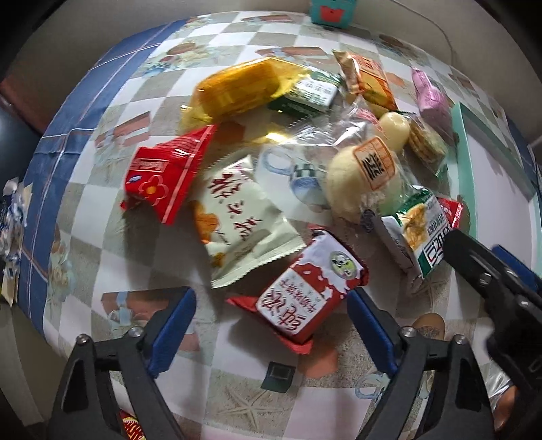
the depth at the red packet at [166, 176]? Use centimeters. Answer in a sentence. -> The image puts the red packet at [166, 176] at a depth of 11.7 centimeters.
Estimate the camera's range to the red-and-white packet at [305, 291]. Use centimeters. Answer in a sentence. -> Measured from the camera, the red-and-white packet at [305, 291] is 11.8 centimeters away.
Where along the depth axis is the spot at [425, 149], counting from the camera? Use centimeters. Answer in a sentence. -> Seen from the camera, the spot at [425, 149] lies at a depth of 13.7 centimeters.
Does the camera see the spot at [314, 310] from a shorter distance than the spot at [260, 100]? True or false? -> True.
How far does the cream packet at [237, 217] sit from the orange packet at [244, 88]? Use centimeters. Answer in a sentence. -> The actual distance between the orange packet at [244, 88] and the cream packet at [237, 217] is close to 10.7 centimeters.
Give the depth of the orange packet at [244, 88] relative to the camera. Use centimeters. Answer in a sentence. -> Seen from the camera, the orange packet at [244, 88] lies at a depth of 13.9 centimeters.
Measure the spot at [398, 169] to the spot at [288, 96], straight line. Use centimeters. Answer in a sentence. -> The 3D distance between the spot at [398, 169] and the spot at [288, 96] comes to 10.9 centimeters.
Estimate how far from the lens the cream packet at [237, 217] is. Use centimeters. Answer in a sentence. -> The distance between the lens and the cream packet at [237, 217] is 13.4 centimeters.
